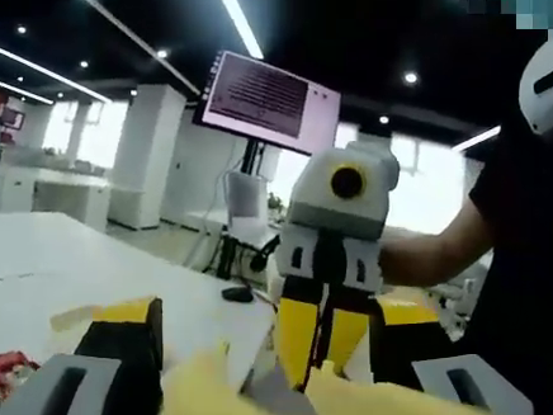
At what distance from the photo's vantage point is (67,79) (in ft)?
12.421

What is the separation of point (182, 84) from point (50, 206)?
9.904 feet

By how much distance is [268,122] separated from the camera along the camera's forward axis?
0.994 metres

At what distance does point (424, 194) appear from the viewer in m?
4.316

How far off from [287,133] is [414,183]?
162.66 inches

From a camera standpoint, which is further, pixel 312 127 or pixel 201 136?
pixel 201 136

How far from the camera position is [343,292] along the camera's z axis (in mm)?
148

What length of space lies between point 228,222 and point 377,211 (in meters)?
0.817

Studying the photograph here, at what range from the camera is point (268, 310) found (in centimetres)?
72.0

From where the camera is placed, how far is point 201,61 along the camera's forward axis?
11.243 ft

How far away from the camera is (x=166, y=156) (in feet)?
14.207

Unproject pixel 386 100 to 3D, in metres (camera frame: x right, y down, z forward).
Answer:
(1.713, -1.609, 3.653)

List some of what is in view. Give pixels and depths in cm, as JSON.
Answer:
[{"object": "monitor", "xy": [272, 102], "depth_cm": 99.6}, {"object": "pale container", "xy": [85, 315], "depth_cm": 39.2}]

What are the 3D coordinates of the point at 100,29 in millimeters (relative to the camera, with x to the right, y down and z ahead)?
(-2387, -2364, 2441)

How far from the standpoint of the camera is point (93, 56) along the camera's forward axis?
3128 millimetres

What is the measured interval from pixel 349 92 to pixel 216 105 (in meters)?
3.338

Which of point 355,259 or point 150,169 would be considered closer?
point 355,259

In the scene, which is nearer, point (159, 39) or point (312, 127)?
point (312, 127)
